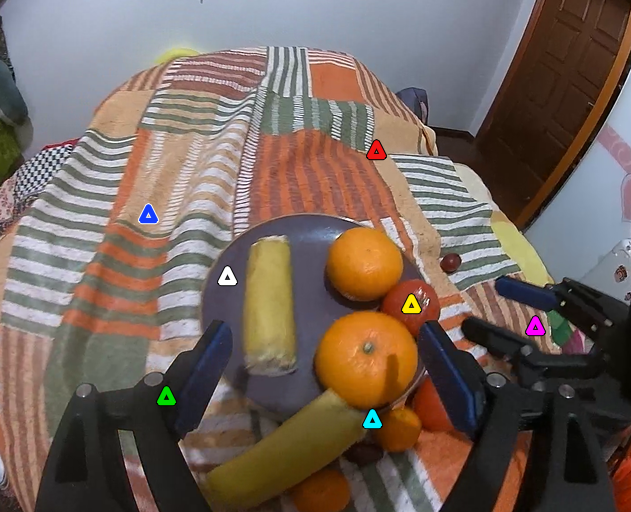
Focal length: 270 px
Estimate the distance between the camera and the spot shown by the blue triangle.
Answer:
Depth: 259mm.
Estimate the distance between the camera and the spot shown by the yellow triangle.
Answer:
About 192mm.
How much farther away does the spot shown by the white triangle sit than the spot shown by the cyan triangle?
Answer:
Just about 59mm.
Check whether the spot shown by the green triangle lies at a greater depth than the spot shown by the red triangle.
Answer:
No.
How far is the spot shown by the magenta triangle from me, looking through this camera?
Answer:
Roughly 246mm from the viewpoint.
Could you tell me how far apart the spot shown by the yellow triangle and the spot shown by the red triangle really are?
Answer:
Estimated: 343mm.
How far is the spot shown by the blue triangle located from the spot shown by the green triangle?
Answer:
Somewhere around 255mm.
